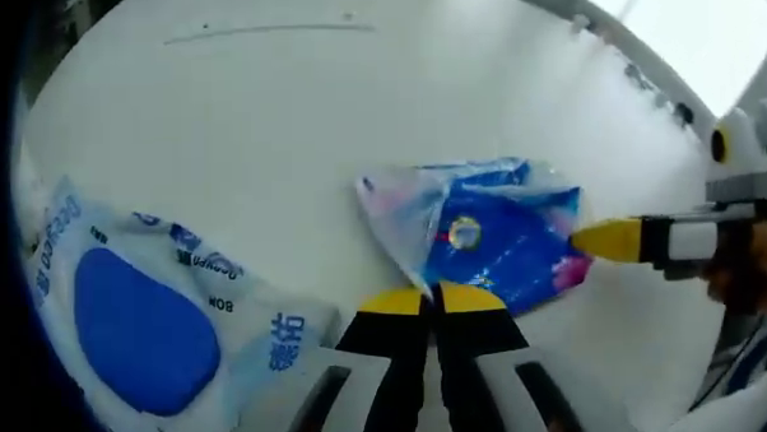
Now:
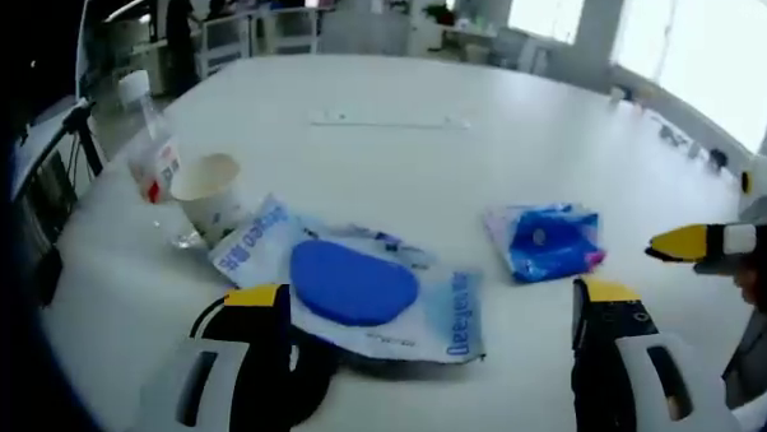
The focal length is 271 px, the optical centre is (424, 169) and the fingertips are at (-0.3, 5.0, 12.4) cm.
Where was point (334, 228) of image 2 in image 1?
[122, 223]
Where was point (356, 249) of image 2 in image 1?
[142, 266]
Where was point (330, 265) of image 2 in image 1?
[114, 297]
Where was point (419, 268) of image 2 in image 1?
[220, 307]
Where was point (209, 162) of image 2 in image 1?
out of view
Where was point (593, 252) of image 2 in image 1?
[566, 258]
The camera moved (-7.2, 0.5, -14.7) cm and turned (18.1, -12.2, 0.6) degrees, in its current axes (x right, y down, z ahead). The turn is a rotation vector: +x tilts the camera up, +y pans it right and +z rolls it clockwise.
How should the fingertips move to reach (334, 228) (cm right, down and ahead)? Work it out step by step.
Same point in image 1: (122, 223)
Lens distortion: too large to triangulate
Estimated depth ≈ 24.6 cm
Right of the camera ≈ -8.7 cm
Down from the camera ≈ 5.7 cm
Offset = (right, down, depth) − fingertips = (-8.7, 5.7, 24.6) − (-0.3, 5.0, 12.4) = (-8.4, 0.7, 12.2) cm
Would closing now pinch that exact spot? no
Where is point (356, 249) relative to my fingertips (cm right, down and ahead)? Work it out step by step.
Same point in image 1: (142, 266)
Lens distortion: too large to triangulate
Estimated depth ≈ 23.3 cm
Right of the camera ≈ -6.2 cm
Down from the camera ≈ 7.2 cm
Offset = (right, down, depth) − fingertips = (-6.2, 7.2, 23.3) − (-0.3, 5.0, 12.4) = (-5.9, 2.2, 10.9) cm
Would closing now pinch that exact spot? no
